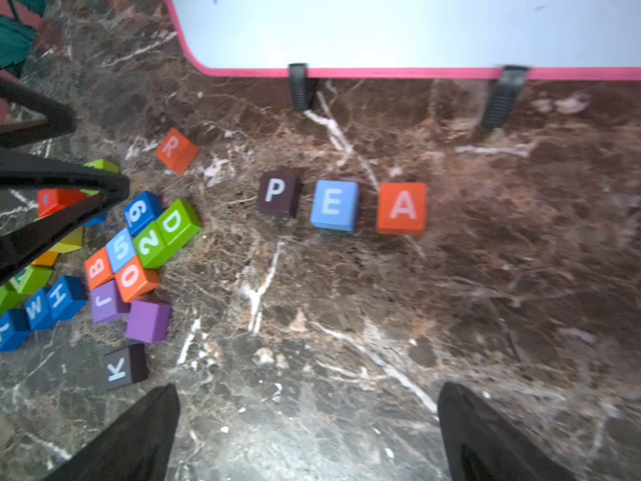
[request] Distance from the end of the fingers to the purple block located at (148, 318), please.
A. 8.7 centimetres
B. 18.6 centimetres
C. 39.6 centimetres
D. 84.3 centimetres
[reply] B.
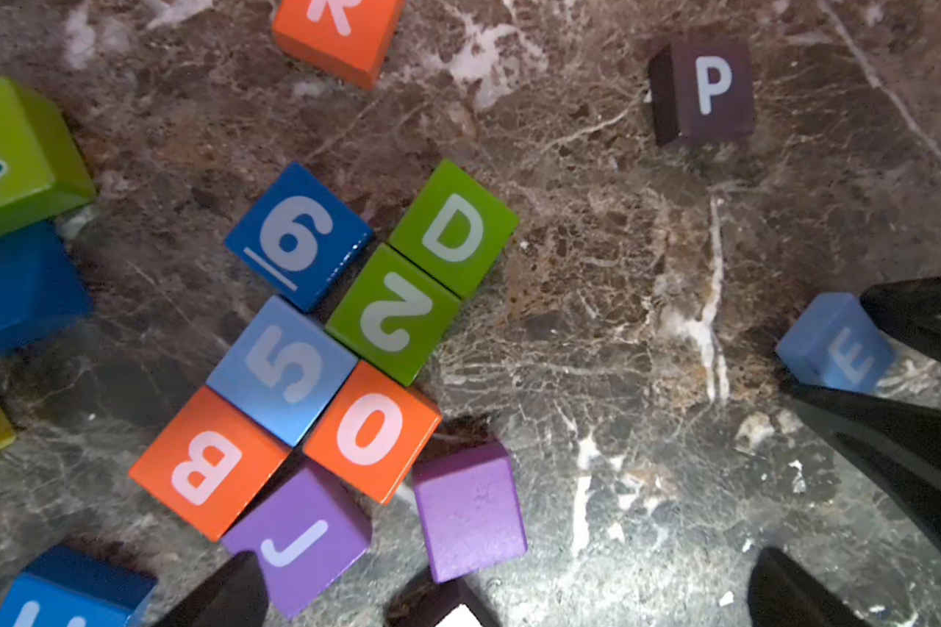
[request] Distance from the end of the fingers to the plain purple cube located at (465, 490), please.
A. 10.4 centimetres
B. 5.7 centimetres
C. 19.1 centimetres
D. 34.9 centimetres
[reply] B.
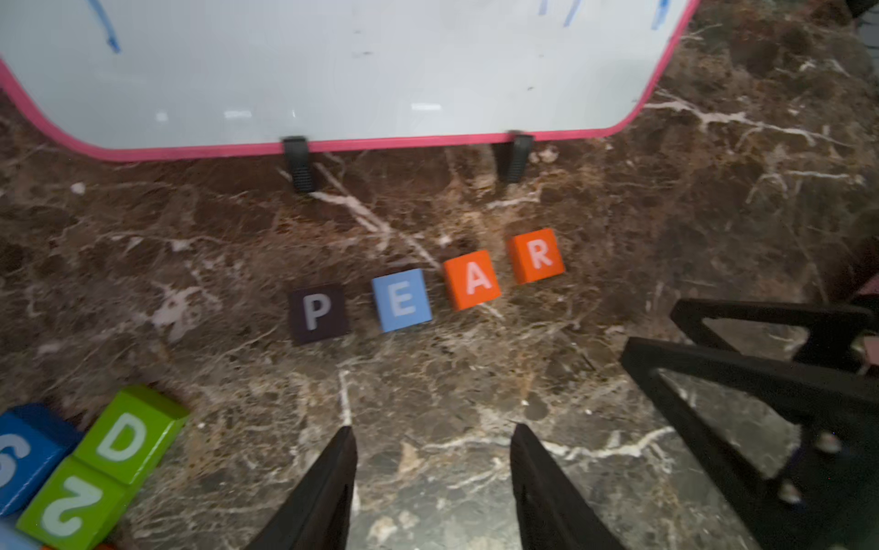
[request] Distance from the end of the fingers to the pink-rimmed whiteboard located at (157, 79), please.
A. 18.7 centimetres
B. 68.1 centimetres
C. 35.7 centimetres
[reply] A.
